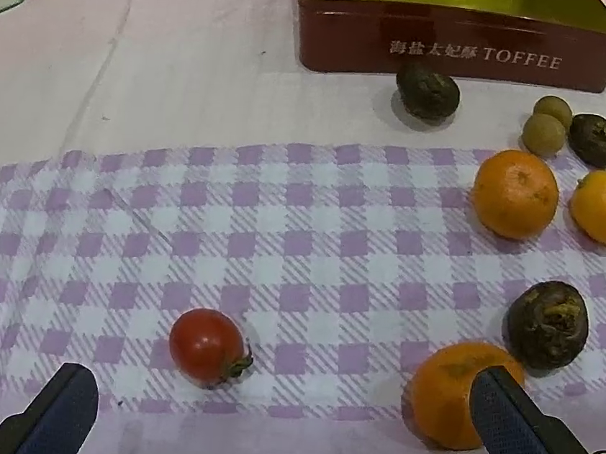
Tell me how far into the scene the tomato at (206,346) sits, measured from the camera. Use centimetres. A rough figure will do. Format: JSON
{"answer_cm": 15}

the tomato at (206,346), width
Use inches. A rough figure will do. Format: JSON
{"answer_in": 1}

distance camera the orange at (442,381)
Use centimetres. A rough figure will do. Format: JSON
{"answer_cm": 14}

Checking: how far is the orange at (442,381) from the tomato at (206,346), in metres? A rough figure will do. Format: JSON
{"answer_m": 0.08}

